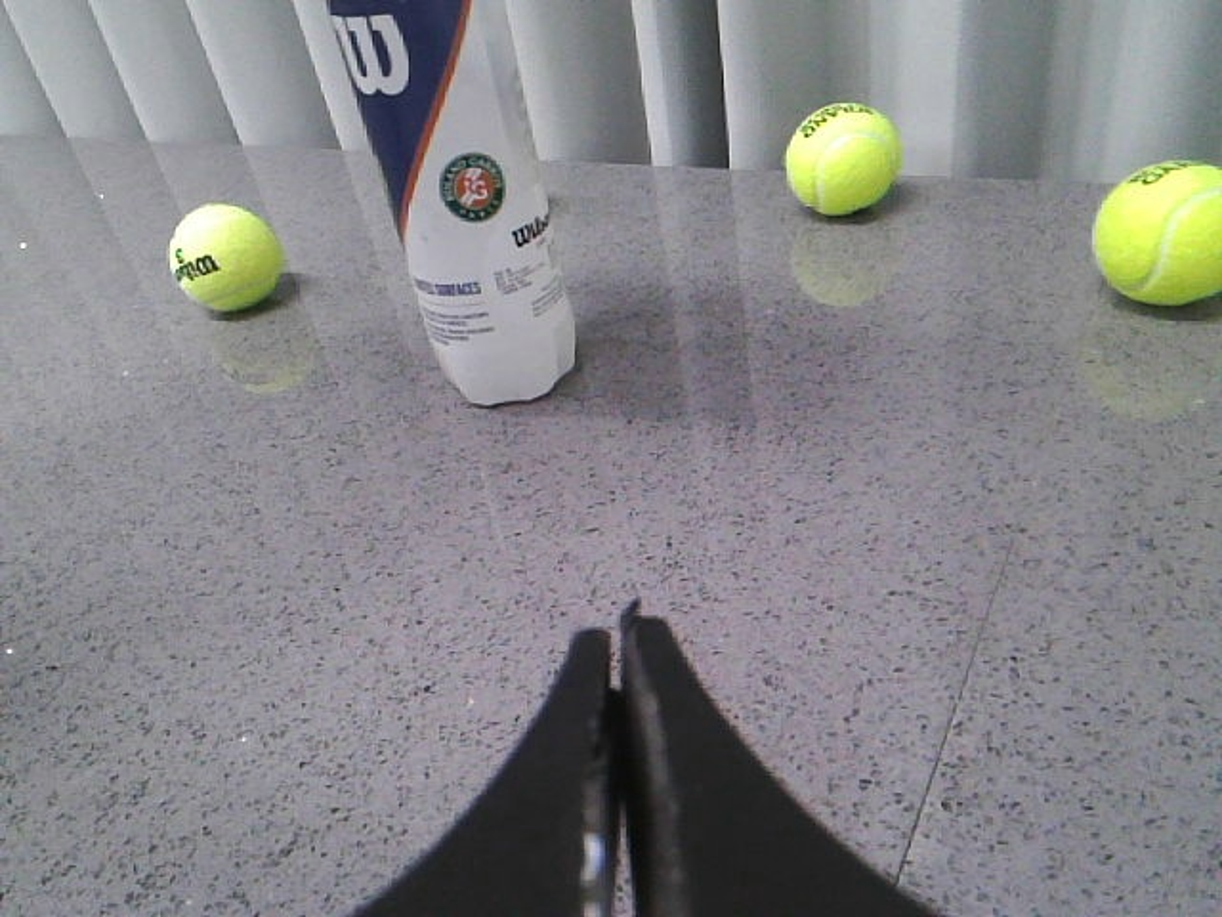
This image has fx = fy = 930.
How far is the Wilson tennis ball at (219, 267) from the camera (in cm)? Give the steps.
Physical span ≈ 6.4 cm
Edges: (201, 300), (250, 212)
Apparent span = sqrt((250 - 201)^2 + (300 - 212)^2) = 101 px
Distance from the camera = focal length * physical span / apparent span = 930 * 6.4 / 101 = 58.9 cm
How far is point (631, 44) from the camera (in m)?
0.707
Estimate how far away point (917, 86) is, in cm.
59.5
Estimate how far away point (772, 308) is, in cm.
50.1
